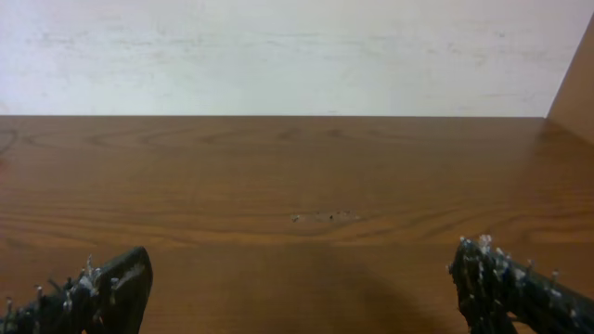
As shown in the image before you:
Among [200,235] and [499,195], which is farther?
[499,195]

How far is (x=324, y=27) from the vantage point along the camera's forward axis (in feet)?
1.744

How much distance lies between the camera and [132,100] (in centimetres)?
59.0

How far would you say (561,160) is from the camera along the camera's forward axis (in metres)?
0.483

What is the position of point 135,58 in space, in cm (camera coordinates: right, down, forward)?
(-29.1, -19.7, 55.1)

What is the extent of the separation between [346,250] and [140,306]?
0.828ft

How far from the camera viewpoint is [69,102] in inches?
23.14

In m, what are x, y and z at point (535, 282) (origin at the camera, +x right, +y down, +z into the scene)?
(0.053, 0.026, 0.066)

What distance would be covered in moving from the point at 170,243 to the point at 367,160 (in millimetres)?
305

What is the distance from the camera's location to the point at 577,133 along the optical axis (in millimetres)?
566

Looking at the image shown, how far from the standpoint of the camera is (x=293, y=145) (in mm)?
509

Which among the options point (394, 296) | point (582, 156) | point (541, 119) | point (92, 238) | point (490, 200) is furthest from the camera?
point (541, 119)

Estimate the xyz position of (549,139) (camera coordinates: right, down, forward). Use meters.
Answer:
(0.469, -0.048, 0.547)

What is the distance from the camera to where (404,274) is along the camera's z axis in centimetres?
29.2

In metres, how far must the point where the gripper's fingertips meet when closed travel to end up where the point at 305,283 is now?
0.202

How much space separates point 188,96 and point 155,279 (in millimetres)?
398

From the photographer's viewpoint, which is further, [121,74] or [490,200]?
[121,74]

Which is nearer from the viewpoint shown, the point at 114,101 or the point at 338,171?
the point at 338,171

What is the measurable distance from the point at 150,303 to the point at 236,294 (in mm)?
74

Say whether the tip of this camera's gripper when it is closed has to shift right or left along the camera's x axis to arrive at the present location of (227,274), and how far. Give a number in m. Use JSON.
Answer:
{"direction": "left", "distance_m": 0.064}

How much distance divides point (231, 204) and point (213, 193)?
0.118 ft

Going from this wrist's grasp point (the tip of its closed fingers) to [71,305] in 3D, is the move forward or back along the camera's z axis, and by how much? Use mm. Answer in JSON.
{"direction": "back", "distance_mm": 32}

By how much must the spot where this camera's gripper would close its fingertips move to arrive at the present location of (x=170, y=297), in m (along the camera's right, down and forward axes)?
(-0.110, 0.083, 0.172)

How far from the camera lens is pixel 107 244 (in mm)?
318

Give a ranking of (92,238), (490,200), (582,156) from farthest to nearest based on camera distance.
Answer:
(582,156) > (490,200) > (92,238)

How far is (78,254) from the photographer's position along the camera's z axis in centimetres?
30.5

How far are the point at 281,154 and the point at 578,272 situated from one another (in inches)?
14.85
